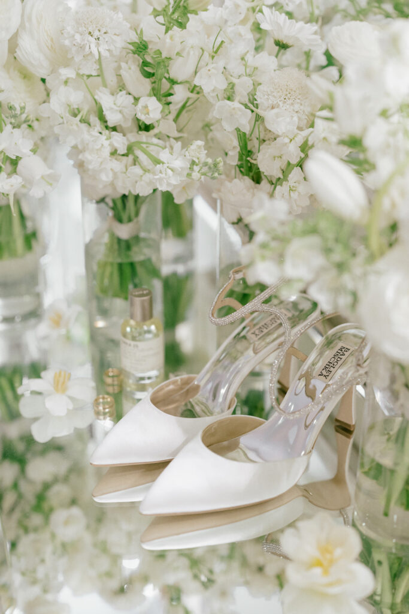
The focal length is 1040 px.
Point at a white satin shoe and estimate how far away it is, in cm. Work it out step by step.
Location: (264, 445)
Endpoints: (147, 514), (367, 348)
Size in pixels = sqrt((367 - 147)**2 + (514 - 348)**2) = 276 px
Physical size ~ 21.3 cm
Distance from the camera = focal length * physical size / size in pixels = 1040 * 21.3 / 276 = 80.3 cm
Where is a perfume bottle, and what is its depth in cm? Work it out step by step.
Location: (142, 346)
Endpoints: (141, 399), (142, 288)
Size in pixels = sqrt((142 - 141)**2 + (399 - 288)**2) = 111 px
Physical size ~ 10.0 cm
Distance from the camera = focal length * physical size / size in pixels = 1040 * 10.0 / 111 = 93.7 cm
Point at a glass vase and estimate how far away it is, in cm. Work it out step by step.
Location: (120, 267)
Endpoints: (99, 391), (130, 194)
Size in pixels = sqrt((130 - 99)**2 + (391 - 194)**2) = 199 px
Physical size ~ 19.4 cm
Distance from the camera = focal length * physical size / size in pixels = 1040 * 19.4 / 199 = 101.4 cm
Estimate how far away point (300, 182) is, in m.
0.858
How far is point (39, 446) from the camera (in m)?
0.891
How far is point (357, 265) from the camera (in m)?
0.609
